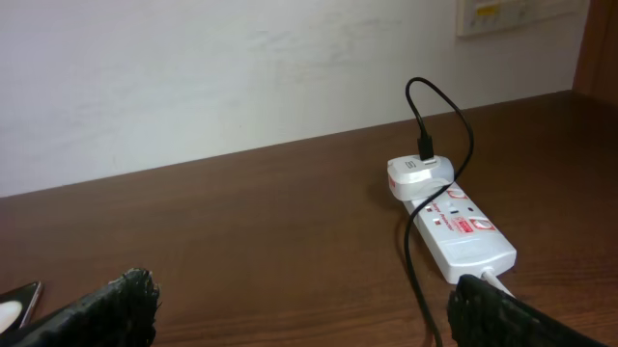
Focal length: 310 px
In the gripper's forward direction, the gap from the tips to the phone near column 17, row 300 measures 189 millimeters.
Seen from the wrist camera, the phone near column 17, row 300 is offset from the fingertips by 331 millimeters to the left.
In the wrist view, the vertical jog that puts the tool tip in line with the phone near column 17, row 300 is 210 millimeters down.
